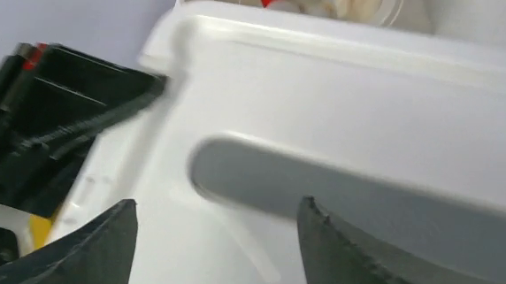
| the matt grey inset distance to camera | 19.4cm |
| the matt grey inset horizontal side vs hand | Right |
